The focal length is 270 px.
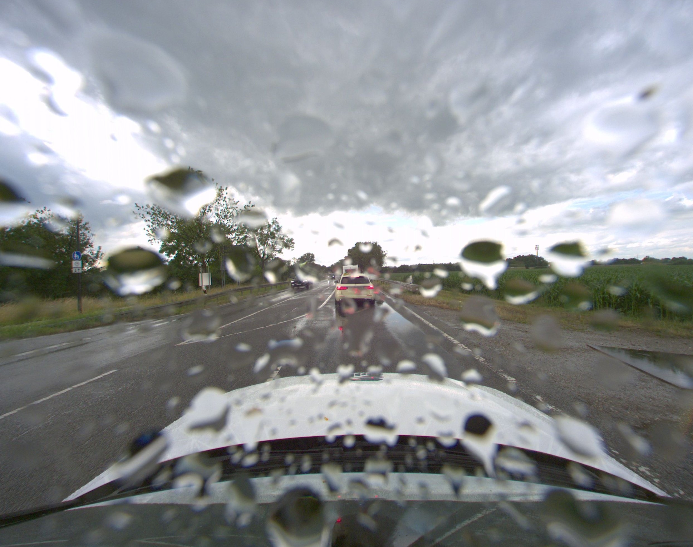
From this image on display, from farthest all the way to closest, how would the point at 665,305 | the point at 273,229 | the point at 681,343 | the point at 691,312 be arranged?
the point at 273,229
the point at 665,305
the point at 691,312
the point at 681,343

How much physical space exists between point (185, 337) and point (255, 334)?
1.77 meters

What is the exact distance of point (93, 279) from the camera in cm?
3357

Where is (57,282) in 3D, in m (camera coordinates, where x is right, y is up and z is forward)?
(-29.28, -0.90, 28.61)

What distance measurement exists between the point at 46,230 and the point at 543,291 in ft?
146

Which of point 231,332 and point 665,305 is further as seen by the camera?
point 665,305

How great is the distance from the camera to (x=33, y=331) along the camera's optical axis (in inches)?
354

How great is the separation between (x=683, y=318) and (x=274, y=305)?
1548 cm

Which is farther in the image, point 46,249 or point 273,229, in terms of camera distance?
point 273,229

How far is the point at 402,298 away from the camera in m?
14.5

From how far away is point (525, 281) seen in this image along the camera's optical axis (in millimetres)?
17386

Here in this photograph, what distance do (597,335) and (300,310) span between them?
376 inches

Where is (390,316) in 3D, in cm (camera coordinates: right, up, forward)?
(147, -142, 907)

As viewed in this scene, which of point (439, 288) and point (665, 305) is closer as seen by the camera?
point (665, 305)

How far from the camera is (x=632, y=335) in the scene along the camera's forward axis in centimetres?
715

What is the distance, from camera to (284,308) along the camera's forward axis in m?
11.9

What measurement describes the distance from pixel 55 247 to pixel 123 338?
35940mm

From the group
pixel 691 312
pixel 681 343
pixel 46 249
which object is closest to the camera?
pixel 681 343

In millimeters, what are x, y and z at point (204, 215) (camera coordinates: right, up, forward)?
(-14829, 6001, 28867)

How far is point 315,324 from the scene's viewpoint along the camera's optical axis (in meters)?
8.16

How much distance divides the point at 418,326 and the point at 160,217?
2939cm

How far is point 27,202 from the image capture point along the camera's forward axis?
92.6 ft

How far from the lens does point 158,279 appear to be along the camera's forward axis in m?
39.4
